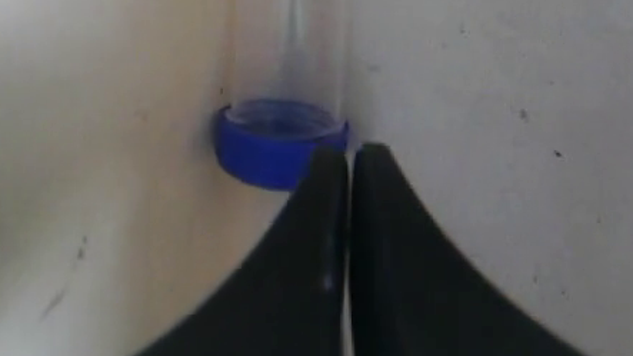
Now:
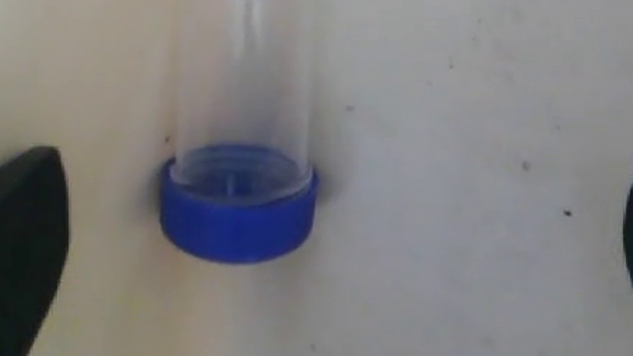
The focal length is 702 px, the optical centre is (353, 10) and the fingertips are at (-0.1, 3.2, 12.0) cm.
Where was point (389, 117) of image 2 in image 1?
[408, 74]
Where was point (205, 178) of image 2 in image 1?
[255, 122]
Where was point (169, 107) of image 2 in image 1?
[224, 67]
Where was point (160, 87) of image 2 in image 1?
[218, 48]
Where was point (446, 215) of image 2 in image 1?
[455, 154]
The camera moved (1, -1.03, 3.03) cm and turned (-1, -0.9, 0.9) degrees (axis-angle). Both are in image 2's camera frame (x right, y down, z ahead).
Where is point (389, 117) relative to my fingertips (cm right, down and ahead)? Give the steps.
Same point in image 1: (408, 74)
Lens distortion: small
Without the rotation = (408, 74) rotated by (1, 0.9, -0.9) degrees = (420, 61)
Shift in y = 61 - 117 = -56 px
Pixels from centre = 61 - 10 = 51 px
Depth = (focal length · move down - pixels from centre · move ahead) / shift = (702 · (-1.03) - 51 · 3.03) / (-56) = (-723.06 - 154.53) / (-56) = -877.59 / (-56) = 15.7 cm
Right of the camera = (x - centre x) · depth / focal length = (389 - 353) · 15.7 / 702 = 0.8 cm
Down from the camera = (y - centre y) · depth / focal length = (117 - 10) · 15.7 / 702 = 2.4 cm
From the fingertips = (right, down, depth) - fingertips = (0.8, 2.4, 15.7) - (-0.1, 3.2, 12.0) = (0.9, -0.8, 3.7) cm
Between the fingers? no
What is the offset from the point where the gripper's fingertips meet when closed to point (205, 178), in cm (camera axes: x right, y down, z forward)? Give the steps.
Same point in image 1: (255, 122)
Lens distortion: small
Without the rotation = (255, 122) rotated by (1, 0.9, -0.9) degrees = (268, 111)
Shift in y = 111 - 178 = -67 px
Pixels from centre = 111 - 10 = 101 px
Depth = (focal length · move down - pixels from centre · move ahead) / shift = (702 · (-1.03) - 101 · 3.03) / (-67) = (-723.06 - 306.03) / (-67) = -1029.09 / (-67) = 15.4 cm
Right of the camera = (x - centre x) · depth / focal length = (205 - 353) · 15.4 / 702 = -3.2 cm
Down from the camera = (y - centre y) · depth / focal length = (178 - 10) · 15.4 / 702 = 3.7 cm
From the fingertips = (right, down, depth) - fingertips = (-3.2, 3.7, 15.4) - (-0.1, 3.2, 12.0) = (-3.1, 0.5, 3.4) cm
Between the fingers? no
